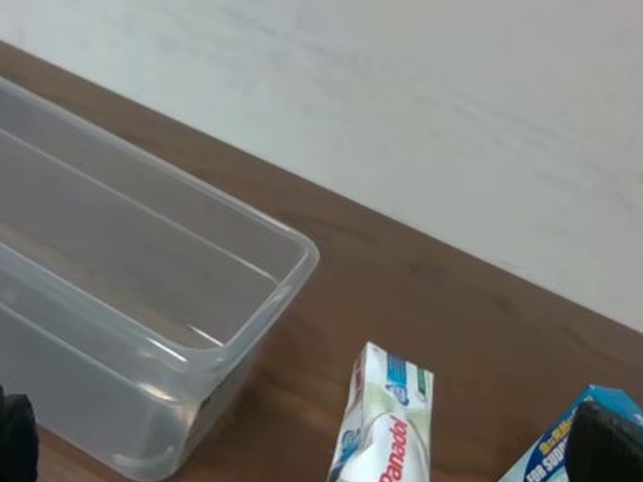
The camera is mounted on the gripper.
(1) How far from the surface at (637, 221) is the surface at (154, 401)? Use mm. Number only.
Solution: 534
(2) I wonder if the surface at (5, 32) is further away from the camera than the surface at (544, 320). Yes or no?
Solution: Yes
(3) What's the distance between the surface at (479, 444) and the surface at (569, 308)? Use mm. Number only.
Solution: 293
